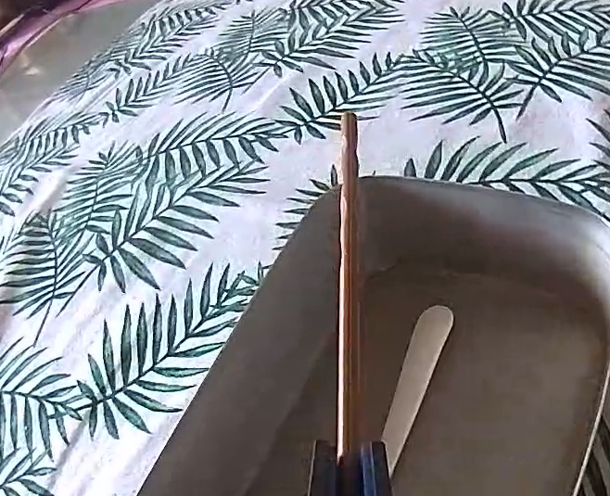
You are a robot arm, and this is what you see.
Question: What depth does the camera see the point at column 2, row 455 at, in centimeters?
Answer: I'd estimate 26.0 centimeters.

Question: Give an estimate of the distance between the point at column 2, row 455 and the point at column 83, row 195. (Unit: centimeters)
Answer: I'd say 20.1 centimeters.

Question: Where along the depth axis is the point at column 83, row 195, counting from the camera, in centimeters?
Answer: Close to 39.8 centimeters.

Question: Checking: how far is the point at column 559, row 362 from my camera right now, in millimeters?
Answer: Depth: 199 millimeters.

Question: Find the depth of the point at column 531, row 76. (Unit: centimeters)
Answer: Close to 33.6 centimeters.

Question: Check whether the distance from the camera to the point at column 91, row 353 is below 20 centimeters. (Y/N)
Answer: N.

